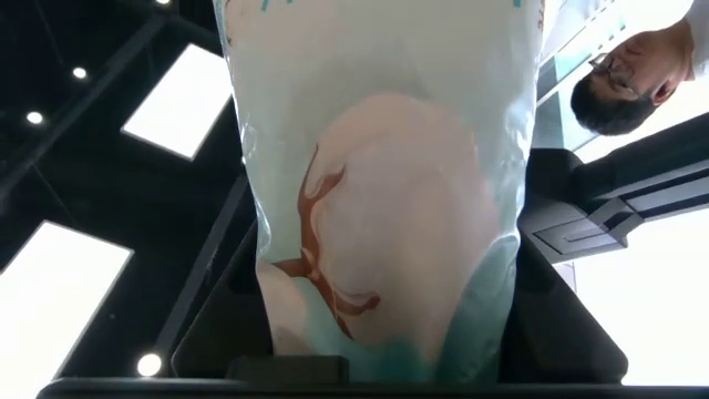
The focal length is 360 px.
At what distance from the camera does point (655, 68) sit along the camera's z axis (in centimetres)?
81.1

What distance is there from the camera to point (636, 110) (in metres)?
0.860

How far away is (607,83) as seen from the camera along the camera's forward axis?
0.879 meters
